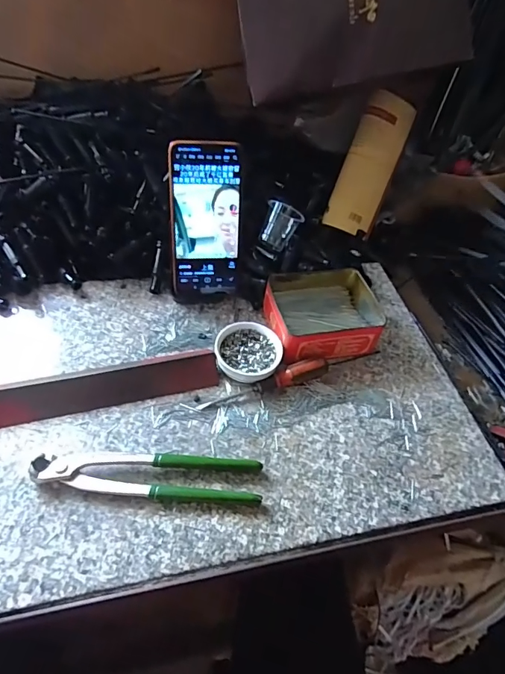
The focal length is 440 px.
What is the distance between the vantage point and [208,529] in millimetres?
371

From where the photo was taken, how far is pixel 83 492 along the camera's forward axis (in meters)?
0.38

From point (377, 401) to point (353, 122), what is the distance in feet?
1.40

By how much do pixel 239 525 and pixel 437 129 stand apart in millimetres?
613

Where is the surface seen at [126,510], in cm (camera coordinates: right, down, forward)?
(-10.9, 15.0, 37.2)

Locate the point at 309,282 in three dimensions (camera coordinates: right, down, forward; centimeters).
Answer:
(7.2, -6.7, 54.8)

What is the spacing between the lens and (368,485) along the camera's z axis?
0.41m

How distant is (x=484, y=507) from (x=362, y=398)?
15.3 centimetres

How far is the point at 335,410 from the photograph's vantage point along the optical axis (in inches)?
18.33

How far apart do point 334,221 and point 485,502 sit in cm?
41.6

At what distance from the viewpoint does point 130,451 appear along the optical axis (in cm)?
40.7

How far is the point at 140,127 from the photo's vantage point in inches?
23.14

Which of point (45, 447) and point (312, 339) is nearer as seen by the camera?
point (45, 447)

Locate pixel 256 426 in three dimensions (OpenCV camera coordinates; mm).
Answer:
(5, 91, 442)

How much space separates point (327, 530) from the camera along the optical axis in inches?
15.05

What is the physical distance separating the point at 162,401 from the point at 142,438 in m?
0.05

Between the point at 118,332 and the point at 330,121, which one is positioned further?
the point at 330,121

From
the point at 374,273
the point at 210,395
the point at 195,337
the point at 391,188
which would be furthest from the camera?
the point at 391,188

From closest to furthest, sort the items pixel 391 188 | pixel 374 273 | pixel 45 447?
pixel 45 447 < pixel 374 273 < pixel 391 188

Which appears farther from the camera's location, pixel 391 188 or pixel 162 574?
pixel 391 188

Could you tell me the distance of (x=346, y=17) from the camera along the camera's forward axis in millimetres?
526

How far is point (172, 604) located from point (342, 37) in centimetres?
98.5

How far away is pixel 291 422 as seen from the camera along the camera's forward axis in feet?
1.48
